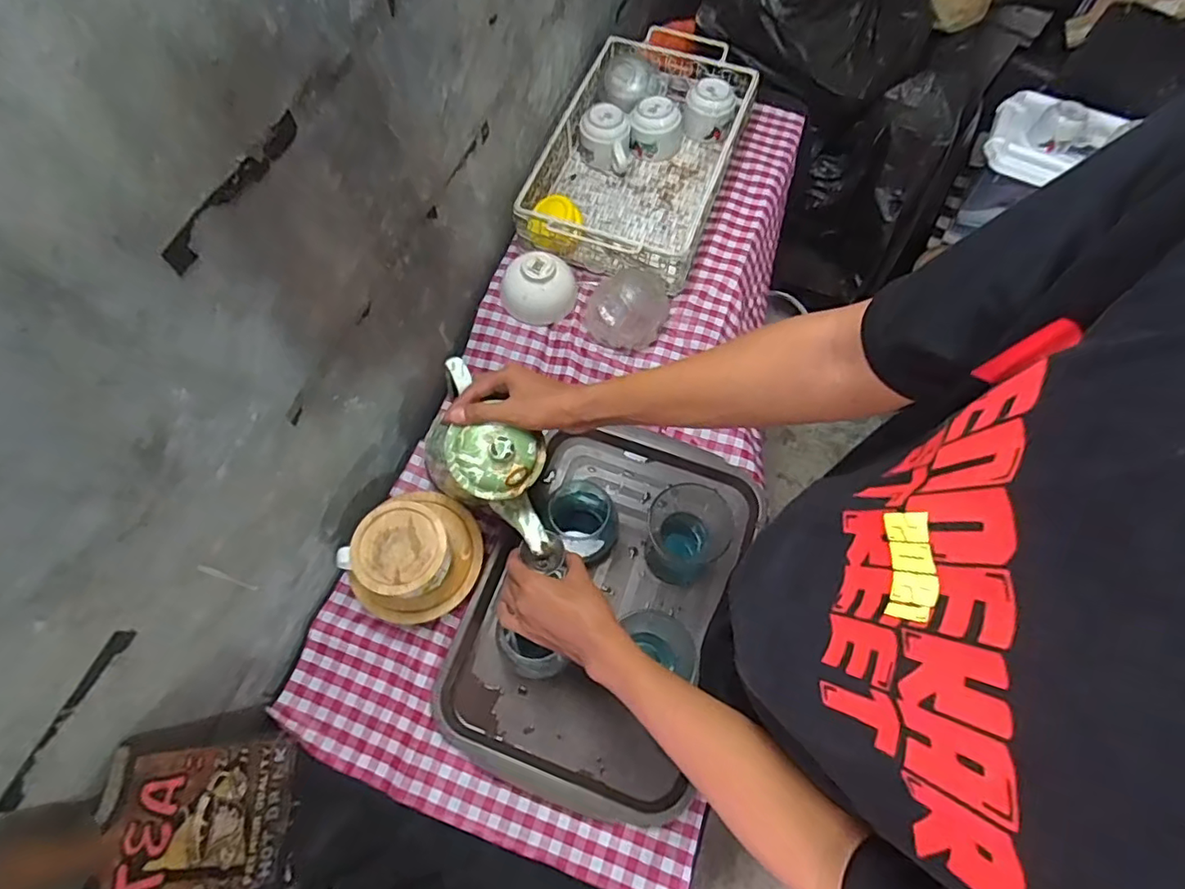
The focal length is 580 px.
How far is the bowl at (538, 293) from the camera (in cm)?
83.0
